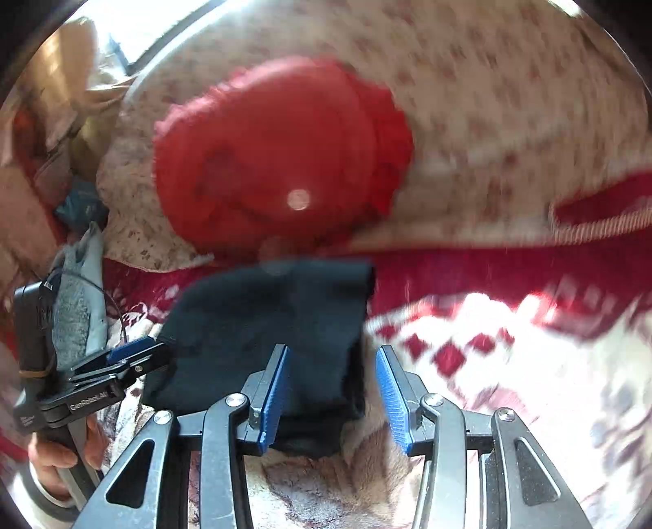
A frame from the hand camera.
How long would a straight line from the pants at (265, 326) to the point at (302, 285) be?
4.3 centimeters.
How long would a straight line from the point at (274, 171) to the point at (281, 154) be?
2.4 centimeters.
How long would a straight line from the point at (457, 417) to the point at (386, 173) be?
30.4 centimeters.
